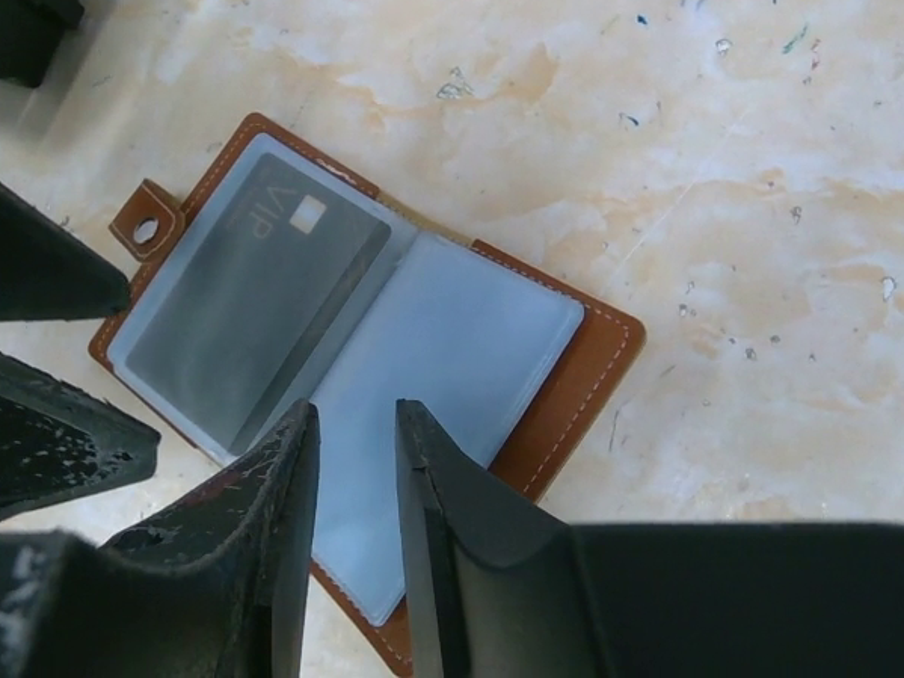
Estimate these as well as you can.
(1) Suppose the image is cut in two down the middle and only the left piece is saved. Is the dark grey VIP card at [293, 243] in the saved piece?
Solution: yes
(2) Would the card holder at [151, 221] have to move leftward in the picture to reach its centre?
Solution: no
